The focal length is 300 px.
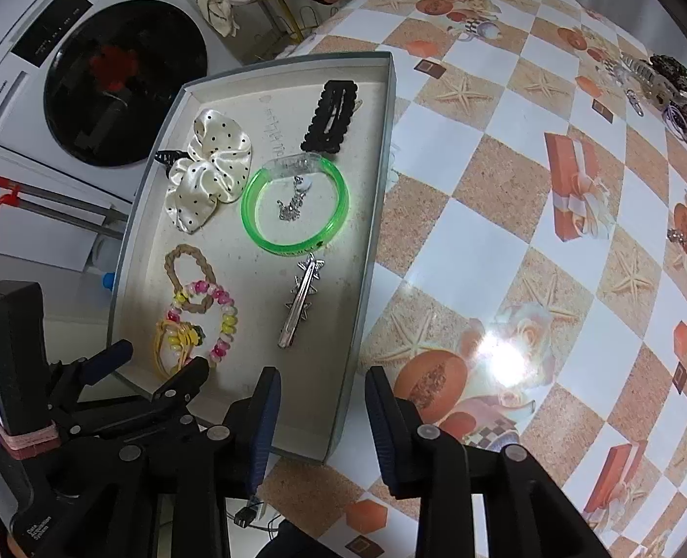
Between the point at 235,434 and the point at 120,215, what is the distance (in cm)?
72.7

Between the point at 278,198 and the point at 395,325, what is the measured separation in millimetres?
124

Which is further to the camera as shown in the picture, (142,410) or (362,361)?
(362,361)

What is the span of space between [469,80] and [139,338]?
38.2 cm

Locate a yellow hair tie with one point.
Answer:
[172, 346]

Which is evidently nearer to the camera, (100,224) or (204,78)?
(204,78)

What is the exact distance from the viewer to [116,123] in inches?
21.49

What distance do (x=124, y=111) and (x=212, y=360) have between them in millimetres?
776

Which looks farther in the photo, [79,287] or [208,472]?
[79,287]

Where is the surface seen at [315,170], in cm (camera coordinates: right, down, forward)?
(-1.9, -8.0, 21.0)

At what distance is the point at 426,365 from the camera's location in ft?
0.587

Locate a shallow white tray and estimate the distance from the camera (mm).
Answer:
(358,309), 159 mm

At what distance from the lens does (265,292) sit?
0.677ft

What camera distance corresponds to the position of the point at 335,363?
0.616ft

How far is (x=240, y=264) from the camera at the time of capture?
0.702 ft

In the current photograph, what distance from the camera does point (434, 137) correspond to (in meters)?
0.204

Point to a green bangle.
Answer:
(294,207)

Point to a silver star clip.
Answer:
(302, 304)

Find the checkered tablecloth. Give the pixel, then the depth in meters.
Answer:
(499, 187), 0.187 meters

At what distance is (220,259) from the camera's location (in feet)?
0.719

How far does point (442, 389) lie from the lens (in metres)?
0.174

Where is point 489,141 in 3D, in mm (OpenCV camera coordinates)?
(112, -106, 194)
